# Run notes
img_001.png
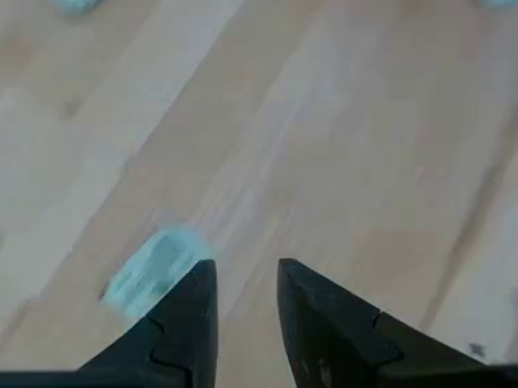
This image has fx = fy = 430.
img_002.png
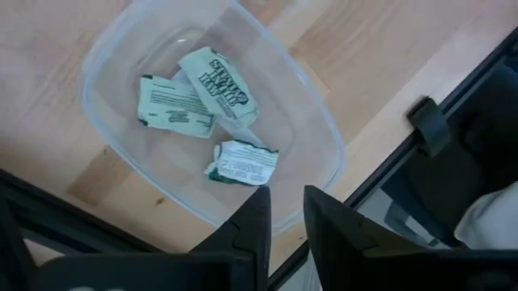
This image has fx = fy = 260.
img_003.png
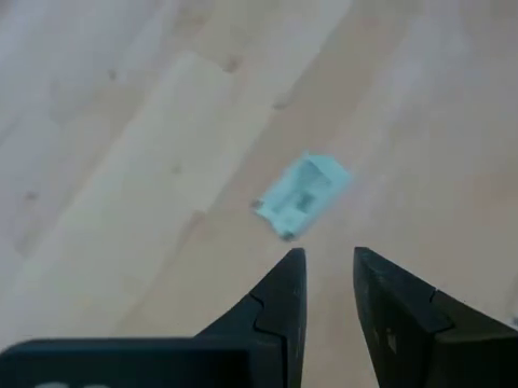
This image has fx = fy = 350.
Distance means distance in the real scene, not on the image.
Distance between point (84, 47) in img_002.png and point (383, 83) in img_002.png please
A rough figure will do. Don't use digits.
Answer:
twenty centimetres
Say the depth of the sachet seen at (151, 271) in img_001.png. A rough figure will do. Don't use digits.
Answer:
twenty-three centimetres
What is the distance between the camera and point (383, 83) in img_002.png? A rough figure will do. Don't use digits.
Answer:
twenty-one centimetres
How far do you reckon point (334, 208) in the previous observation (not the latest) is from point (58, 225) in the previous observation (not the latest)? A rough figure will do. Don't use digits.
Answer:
seventeen centimetres
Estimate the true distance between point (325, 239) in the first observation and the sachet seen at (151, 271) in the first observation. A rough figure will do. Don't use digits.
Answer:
ten centimetres
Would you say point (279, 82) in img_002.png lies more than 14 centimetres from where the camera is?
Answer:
yes
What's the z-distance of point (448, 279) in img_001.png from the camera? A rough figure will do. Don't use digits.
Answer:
twenty-five centimetres
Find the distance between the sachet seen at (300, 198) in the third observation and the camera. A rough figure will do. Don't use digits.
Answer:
twenty-two centimetres
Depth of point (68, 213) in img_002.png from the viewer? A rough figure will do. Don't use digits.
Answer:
seventeen centimetres
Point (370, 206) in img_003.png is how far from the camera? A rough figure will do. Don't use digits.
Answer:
twenty-one centimetres
